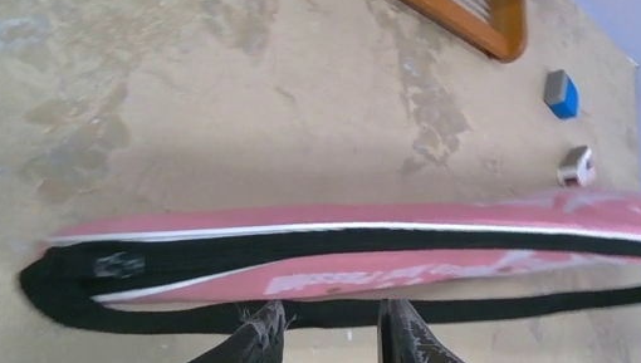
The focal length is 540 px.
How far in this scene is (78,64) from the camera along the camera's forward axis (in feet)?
0.944

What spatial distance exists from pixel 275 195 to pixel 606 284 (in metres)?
0.528

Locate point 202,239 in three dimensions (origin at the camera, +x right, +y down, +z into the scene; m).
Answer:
(-0.051, 0.026, 0.242)

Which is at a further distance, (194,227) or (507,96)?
(507,96)

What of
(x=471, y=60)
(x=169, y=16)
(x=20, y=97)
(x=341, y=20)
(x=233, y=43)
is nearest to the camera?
(x=20, y=97)

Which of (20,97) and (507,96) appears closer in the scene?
(20,97)

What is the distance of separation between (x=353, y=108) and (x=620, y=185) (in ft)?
1.779

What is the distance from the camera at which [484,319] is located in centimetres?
48.2

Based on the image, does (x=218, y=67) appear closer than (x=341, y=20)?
Yes

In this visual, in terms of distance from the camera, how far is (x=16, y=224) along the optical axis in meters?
0.257

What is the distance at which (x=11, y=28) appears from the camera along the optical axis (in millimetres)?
271

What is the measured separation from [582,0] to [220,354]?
2.620 ft

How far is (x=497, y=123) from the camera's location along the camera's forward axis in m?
0.549

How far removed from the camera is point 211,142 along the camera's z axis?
0.330m

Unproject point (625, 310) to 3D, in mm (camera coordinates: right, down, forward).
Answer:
(427, 180, 707)

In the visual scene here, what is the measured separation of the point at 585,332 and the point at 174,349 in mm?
521

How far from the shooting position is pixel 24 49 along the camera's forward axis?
10.75 inches

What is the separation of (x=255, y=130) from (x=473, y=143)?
249 millimetres

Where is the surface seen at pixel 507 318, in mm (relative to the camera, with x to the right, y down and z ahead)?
(182, 133, 504)

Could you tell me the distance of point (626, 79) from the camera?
83.4 cm

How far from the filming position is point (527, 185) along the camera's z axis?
57.4 cm

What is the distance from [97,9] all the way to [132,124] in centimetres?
6.2

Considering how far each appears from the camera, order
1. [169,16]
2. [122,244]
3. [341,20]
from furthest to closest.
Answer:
[341,20], [169,16], [122,244]
